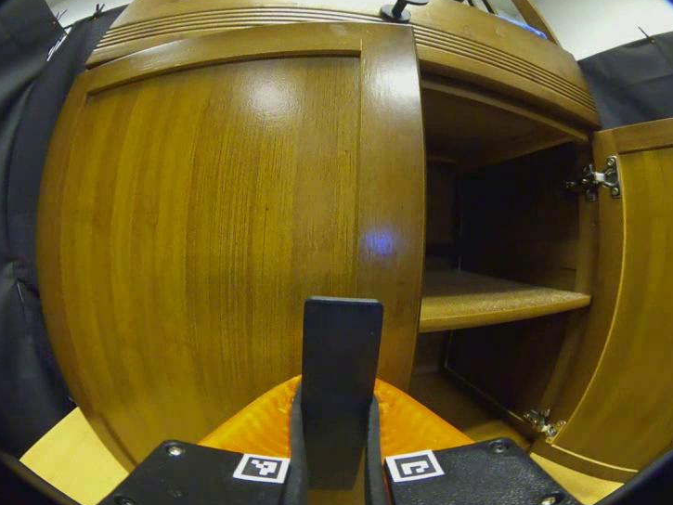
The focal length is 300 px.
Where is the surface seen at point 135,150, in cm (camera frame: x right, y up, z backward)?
(-12.6, 7.0, -14.4)

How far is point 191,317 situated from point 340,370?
95mm

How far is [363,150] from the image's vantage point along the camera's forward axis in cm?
14.2

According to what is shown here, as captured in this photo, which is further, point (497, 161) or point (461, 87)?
point (497, 161)

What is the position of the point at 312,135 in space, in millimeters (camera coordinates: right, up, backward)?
(-13, 70, -144)

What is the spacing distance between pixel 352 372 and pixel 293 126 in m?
0.137

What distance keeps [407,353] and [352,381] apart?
50 millimetres

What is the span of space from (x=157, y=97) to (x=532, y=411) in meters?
0.584

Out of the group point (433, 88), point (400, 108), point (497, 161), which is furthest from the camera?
point (497, 161)

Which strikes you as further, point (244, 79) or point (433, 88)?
point (433, 88)

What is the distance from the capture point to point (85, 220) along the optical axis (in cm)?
14.7

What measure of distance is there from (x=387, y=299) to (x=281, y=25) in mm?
196

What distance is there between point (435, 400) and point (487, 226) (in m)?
0.381

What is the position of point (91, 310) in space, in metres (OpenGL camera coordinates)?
(-0.169, -0.049, -0.150)

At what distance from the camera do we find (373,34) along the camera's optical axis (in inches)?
5.22

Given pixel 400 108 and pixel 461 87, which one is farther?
pixel 461 87

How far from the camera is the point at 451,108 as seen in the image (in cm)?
23.4

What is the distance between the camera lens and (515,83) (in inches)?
7.56

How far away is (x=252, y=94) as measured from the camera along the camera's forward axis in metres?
0.141

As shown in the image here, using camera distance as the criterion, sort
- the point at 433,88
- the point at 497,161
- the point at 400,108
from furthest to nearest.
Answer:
the point at 497,161
the point at 433,88
the point at 400,108

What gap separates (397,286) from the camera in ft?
0.481

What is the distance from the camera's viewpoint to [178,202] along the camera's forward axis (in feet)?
0.486

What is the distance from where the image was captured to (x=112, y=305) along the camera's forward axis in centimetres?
15.1
